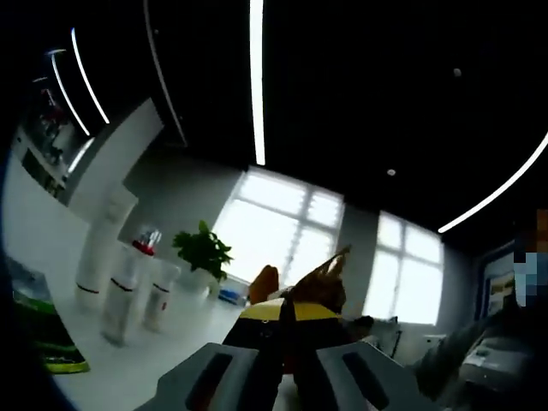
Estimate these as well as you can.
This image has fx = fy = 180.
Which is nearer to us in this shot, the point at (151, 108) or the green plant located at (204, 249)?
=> the green plant located at (204, 249)
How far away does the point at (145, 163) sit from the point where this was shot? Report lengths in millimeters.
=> 2799mm
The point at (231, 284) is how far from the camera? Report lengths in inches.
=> 42.6in
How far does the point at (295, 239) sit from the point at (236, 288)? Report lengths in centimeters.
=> 161.0cm
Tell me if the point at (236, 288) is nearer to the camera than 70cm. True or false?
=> false
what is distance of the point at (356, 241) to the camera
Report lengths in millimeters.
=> 2607mm
